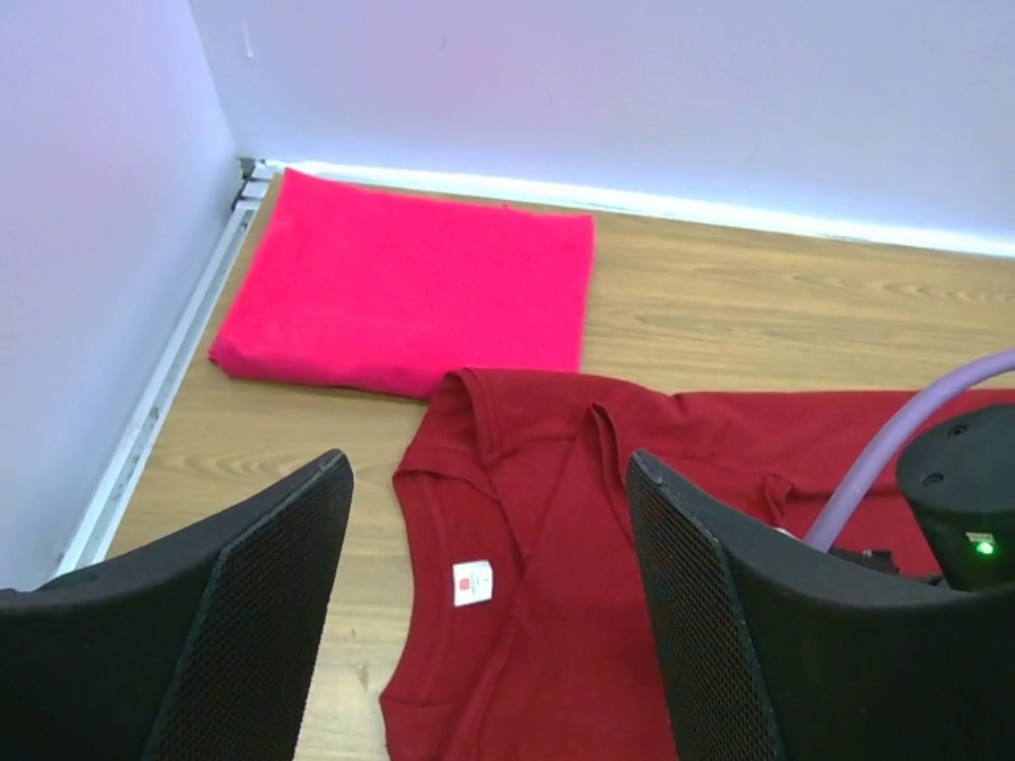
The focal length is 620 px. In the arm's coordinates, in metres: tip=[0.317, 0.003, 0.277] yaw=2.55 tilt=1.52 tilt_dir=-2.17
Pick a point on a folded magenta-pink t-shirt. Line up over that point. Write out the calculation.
Folded magenta-pink t-shirt: pixel (405, 286)
Going straight down, the gripper lands at: (457, 690)
Offset right in the image ~ -0.058 m
Offset up in the image ~ 0.290 m
Image right, in the arm's axes = (cos(yaw), sin(yaw)) = (cos(2.55), sin(2.55)) = (-0.830, 0.558)
Image up, in the arm's axes = (-sin(yaw), cos(yaw)) = (-0.558, -0.830)
Move = offset right * image right + offset up * image up = -0.058 * (-0.830, 0.558) + 0.290 * (-0.558, -0.830) = (-0.114, -0.273) m
Goal = tip + move = (0.317, 0.003) + (-0.114, -0.273) = (0.203, -0.270) m
Distance to move = sqrt((-0.114)**2 + (-0.273)**2) = 0.296 m
Lined up before moving (within 0.02 m)? 0.296 >= 0.02, so no
